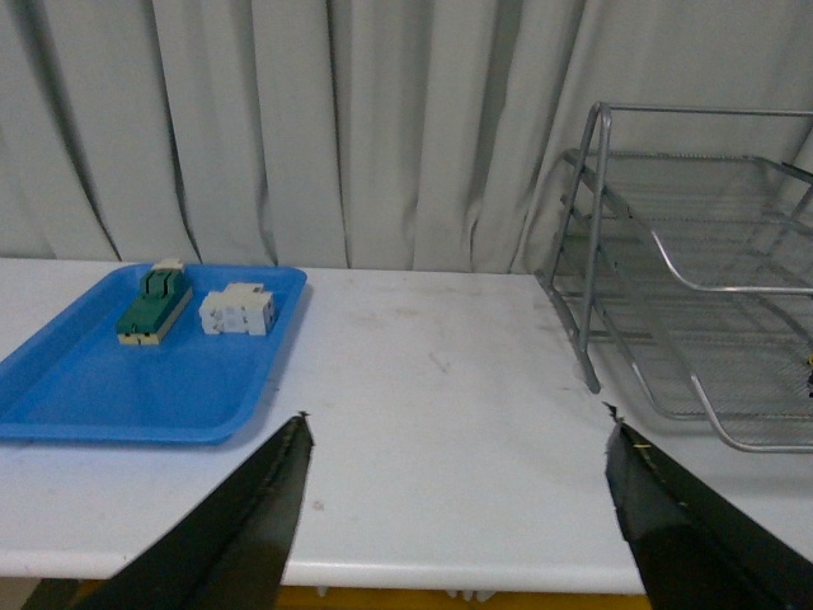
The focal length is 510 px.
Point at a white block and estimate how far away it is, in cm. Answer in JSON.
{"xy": [238, 311], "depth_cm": 57.2}
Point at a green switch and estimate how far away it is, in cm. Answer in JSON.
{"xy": [154, 304], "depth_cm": 58.1}
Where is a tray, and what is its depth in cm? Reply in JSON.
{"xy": [89, 395], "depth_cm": 49.6}
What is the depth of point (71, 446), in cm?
43.7
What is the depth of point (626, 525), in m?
0.090
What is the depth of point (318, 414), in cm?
48.1
